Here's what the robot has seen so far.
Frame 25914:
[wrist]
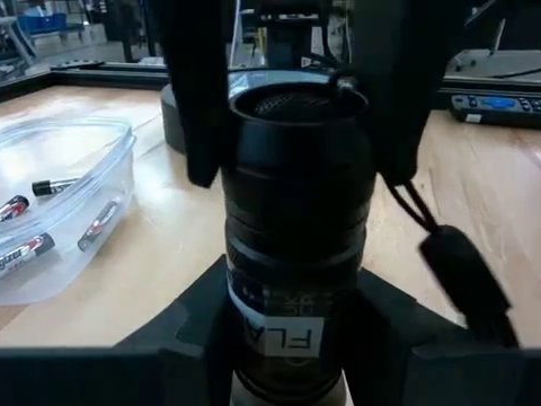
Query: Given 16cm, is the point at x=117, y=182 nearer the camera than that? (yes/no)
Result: No
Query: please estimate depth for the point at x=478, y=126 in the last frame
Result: The depth is 36.2cm.
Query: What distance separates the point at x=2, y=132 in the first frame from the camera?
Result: The depth is 35.0cm.
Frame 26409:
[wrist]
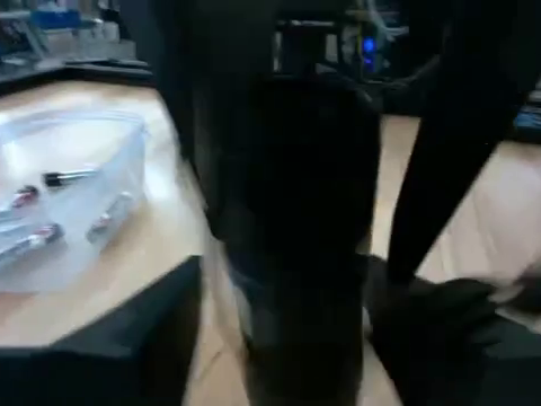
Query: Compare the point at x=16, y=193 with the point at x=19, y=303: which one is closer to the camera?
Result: Pretty sure it's the point at x=19, y=303.
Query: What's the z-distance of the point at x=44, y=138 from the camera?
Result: Somewhere near 35.9cm.
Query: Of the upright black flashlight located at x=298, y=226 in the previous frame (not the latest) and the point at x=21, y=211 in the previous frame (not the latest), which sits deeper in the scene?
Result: The point at x=21, y=211 in the previous frame (not the latest) is the farther one.
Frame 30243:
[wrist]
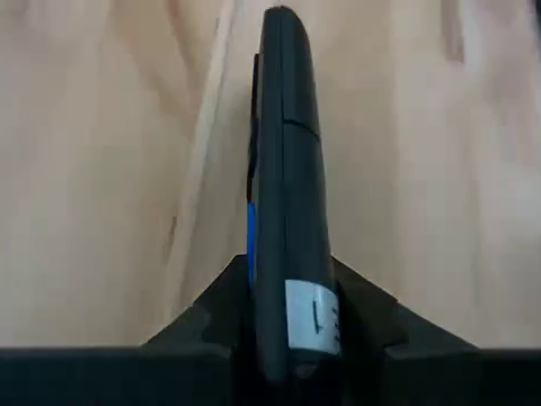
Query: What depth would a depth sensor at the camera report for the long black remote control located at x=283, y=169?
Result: 8.9cm, roughly.
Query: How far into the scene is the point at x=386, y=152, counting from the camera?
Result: About 17.7cm from the camera.
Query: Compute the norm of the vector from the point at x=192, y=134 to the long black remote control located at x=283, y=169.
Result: Looks like 6.9cm.
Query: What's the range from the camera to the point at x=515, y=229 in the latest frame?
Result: Depth: 19.0cm.
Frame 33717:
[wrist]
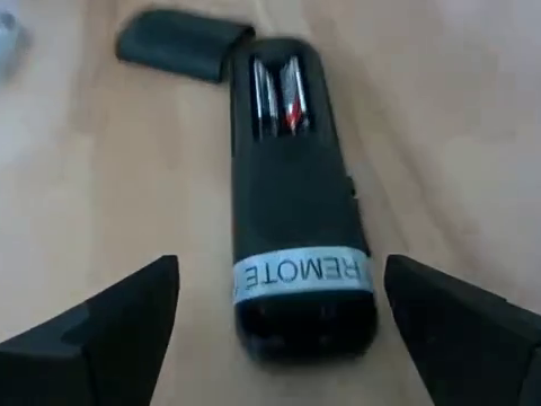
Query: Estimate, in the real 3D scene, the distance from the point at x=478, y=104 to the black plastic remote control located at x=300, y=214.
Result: I get 10.1cm.
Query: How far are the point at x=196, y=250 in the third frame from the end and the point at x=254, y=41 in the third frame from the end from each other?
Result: Best guess: 16.7cm.
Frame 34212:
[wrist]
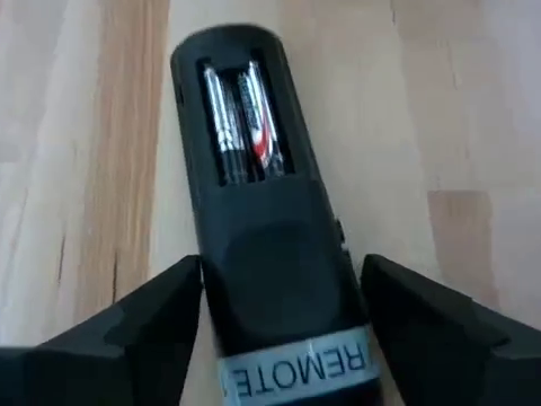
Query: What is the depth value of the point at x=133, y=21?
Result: Roughly 14.9cm.
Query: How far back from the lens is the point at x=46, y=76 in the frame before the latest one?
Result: It's roughly 18.2cm from the lens.
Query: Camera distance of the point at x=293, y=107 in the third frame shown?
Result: The depth is 10.2cm.
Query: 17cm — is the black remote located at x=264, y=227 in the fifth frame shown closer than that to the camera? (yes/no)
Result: Yes
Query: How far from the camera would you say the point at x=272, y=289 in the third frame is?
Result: Depth: 7.2cm.
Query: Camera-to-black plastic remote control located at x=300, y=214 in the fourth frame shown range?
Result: Maybe 11.0cm.
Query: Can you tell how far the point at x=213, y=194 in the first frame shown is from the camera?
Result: Close to 25.0cm.
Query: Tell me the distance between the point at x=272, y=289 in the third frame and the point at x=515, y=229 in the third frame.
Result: Roughly 17.0cm in a straight line.
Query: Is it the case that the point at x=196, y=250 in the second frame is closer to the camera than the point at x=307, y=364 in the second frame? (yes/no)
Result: No
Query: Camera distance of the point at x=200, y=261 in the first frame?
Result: 19.1cm or so.
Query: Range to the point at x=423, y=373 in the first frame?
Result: The point at x=423, y=373 in the first frame sits about 5.3cm away.
